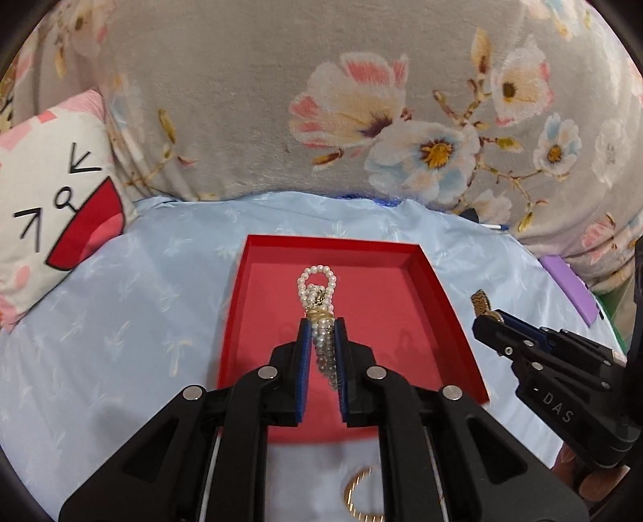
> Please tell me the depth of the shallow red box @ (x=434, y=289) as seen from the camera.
29.0 centimeters
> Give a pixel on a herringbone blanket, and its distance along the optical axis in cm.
I can't see the herringbone blanket here.
